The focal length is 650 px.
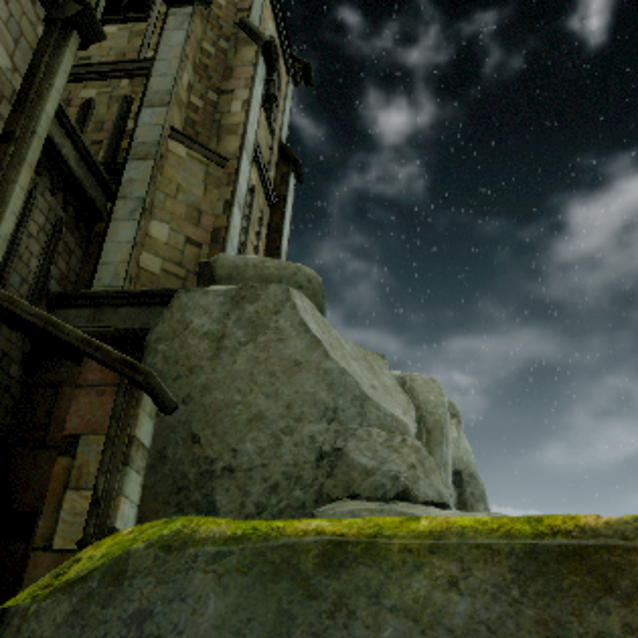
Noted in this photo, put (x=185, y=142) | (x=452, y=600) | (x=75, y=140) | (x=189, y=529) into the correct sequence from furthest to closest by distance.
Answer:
(x=185, y=142) → (x=75, y=140) → (x=189, y=529) → (x=452, y=600)

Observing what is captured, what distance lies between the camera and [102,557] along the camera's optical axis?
290cm

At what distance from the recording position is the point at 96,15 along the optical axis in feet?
42.9

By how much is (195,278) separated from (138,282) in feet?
4.31

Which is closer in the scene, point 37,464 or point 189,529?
point 189,529

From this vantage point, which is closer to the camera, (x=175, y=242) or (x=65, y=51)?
(x=65, y=51)

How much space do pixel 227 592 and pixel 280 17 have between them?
898 inches

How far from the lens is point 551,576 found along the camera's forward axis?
2.07 m

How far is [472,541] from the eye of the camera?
88.7 inches

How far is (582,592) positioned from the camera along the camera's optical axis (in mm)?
1993

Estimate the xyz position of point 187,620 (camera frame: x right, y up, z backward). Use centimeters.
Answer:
(-50, -116, -238)

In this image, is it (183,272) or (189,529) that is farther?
(183,272)

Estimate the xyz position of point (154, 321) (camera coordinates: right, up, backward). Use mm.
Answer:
(-3014, -108, -12204)

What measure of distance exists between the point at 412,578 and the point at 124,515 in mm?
6027

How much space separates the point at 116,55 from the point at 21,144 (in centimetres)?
776

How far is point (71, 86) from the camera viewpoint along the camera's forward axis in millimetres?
17583

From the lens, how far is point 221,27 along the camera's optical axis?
18.8m

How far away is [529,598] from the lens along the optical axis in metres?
2.04

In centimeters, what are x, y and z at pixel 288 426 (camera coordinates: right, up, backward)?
(-45, -164, -959)

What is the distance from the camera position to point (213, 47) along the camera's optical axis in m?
18.3

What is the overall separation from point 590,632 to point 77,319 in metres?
11.9

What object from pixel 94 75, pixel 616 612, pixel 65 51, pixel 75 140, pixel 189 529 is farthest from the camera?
pixel 94 75

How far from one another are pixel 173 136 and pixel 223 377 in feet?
24.6
